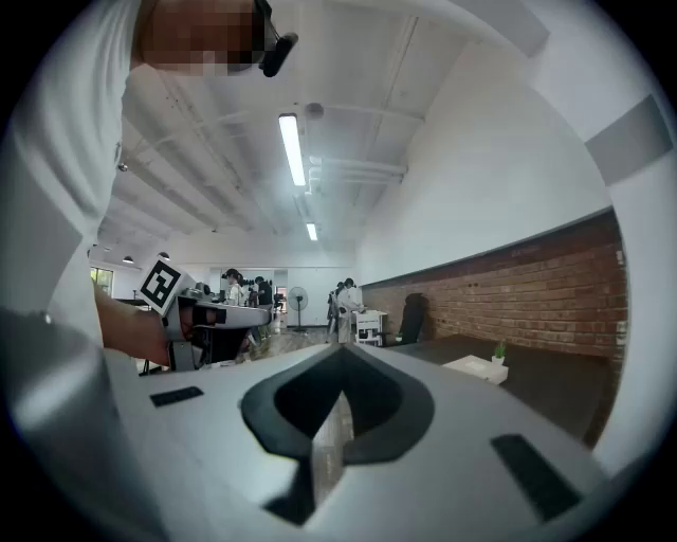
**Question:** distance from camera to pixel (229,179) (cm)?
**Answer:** 245.6 cm

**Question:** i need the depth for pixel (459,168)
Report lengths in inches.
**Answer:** 40.9 in

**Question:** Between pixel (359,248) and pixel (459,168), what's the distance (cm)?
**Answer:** 417.1 cm

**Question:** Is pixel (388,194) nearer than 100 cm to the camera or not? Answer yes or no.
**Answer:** no

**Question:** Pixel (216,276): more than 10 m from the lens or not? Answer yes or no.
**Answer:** no

